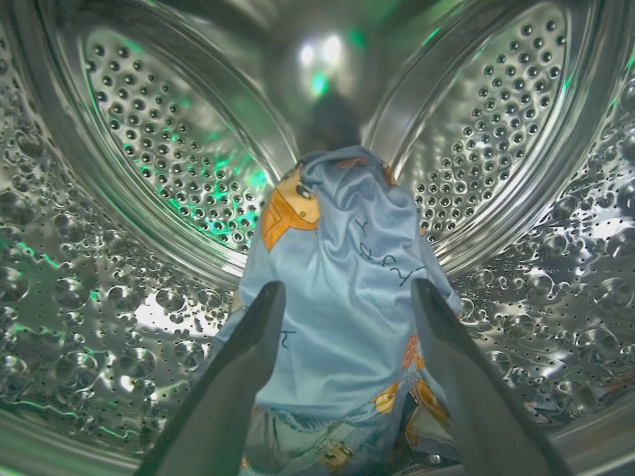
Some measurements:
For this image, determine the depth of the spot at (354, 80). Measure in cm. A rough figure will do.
Roughly 30 cm.
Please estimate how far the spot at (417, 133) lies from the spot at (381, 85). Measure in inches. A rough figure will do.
~2 in
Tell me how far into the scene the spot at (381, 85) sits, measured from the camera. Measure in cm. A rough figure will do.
Approximately 30 cm.
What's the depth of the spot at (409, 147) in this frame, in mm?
I'd say 322 mm.
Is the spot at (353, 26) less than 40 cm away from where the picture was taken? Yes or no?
Yes
